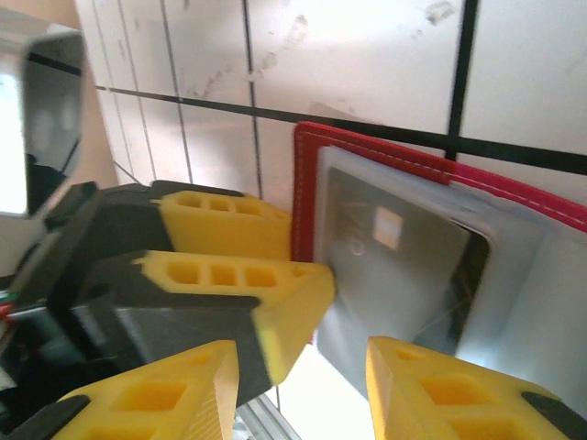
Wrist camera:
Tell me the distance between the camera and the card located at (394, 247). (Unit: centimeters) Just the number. 10
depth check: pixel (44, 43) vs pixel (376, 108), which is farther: pixel (376, 108)
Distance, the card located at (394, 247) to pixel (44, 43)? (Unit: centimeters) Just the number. 10
